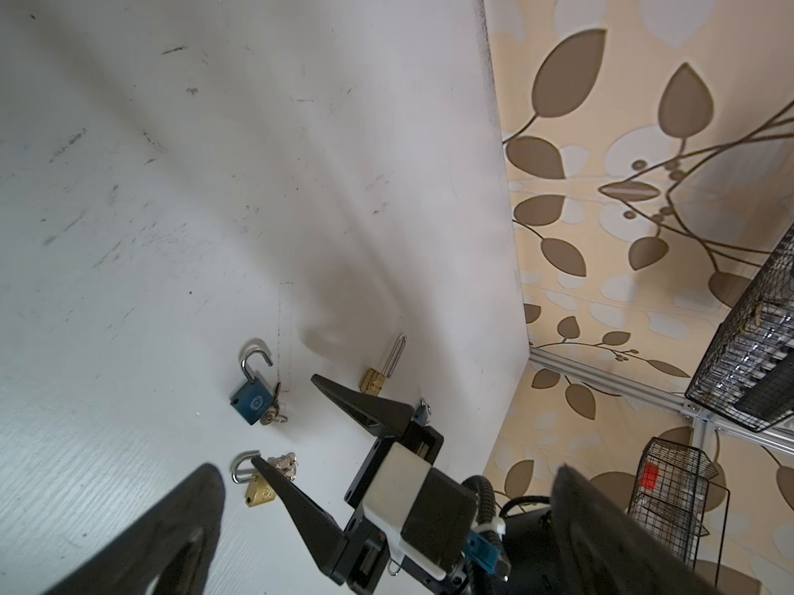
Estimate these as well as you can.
**If this photo were flipped top to bottom, which half would the blue padlock at (253, 399) appear in, left or right?**
left

**Tap the blue padlock at (253, 399) on its side farthest from the long-shackled brass padlock at (377, 378). Does it scoot right or left as the camera sees it?**
right

